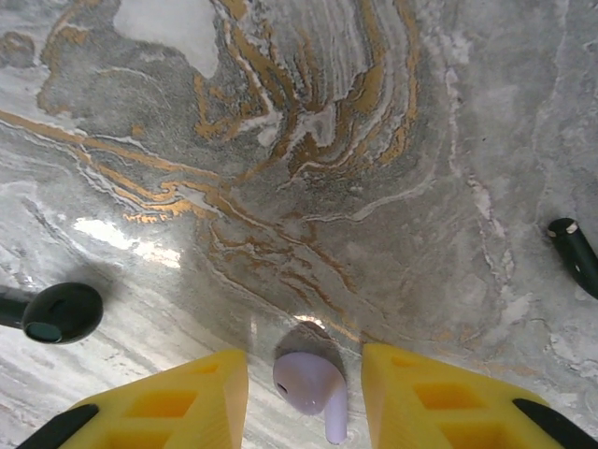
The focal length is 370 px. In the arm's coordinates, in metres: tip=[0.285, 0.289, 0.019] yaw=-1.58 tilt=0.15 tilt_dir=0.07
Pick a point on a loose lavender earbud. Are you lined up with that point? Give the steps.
Loose lavender earbud: pixel (308, 382)
Spot straight below the gripper: (304, 363)
Error right in the image ≈ 0.001 m
Error up in the image ≈ -0.002 m
Image right, in the arm's axes = (cos(yaw), sin(yaw)) = (cos(-1.58), sin(-1.58)) = (-0.009, -1.000)
Image up, in the arm's axes = (-sin(yaw), cos(yaw)) = (1.000, -0.009)
Move = error right · image right + error up · image up = 0.001 · (-0.009, -1.000) + (-0.002) · (1.000, -0.009) = (-0.002, -0.001) m
Target = tip + move = (0.285, 0.289) + (-0.002, -0.001) = (0.283, 0.288) m
Length of the move = √((-0.002)² + (-0.001)²) = 0.002 m
Lined up (within 0.02 m)? 0.002 < 0.02, so yes
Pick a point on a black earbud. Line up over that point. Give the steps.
Black earbud: pixel (64, 313)
Spot straight below the gripper: (304, 363)
Error right in the image ≈ -0.053 m
Error up in the image ≈ 0.021 m
Image right, in the arm's axes = (cos(yaw), sin(yaw)) = (cos(-1.58), sin(-1.58)) = (-0.009, -1.000)
Image up, in the arm's axes = (-sin(yaw), cos(yaw)) = (1.000, -0.009)
Move = error right · image right + error up · image up = -0.053 · (-0.009, -1.000) + 0.021 · (1.000, -0.009) = (0.021, 0.053) m
Target = tip + move = (0.285, 0.289) + (0.021, 0.053) = (0.306, 0.342) m
Length of the move = √(0.021² + 0.053²) = 0.057 m
Lined up to begin with (within 0.02 m)? 0.057 ≥ 0.02, so no
